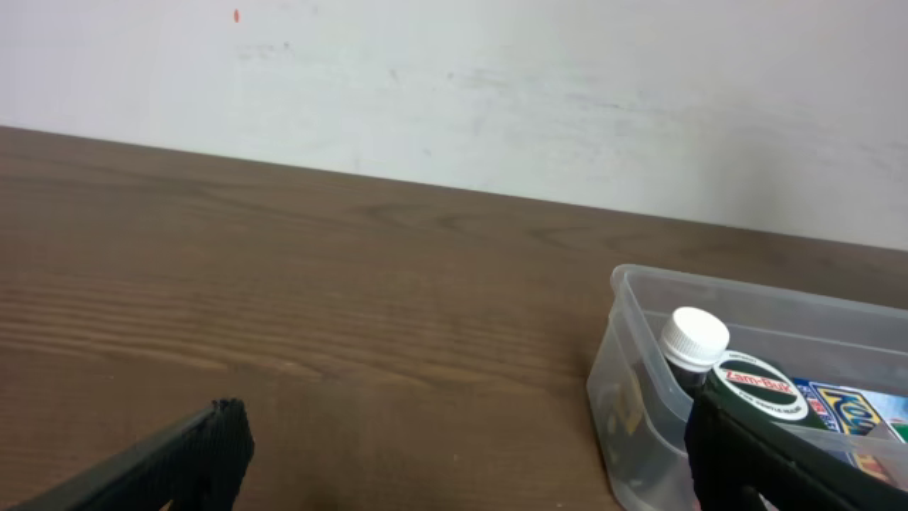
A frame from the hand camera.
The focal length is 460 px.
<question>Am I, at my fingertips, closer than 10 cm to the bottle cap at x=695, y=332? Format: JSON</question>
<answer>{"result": false}</answer>
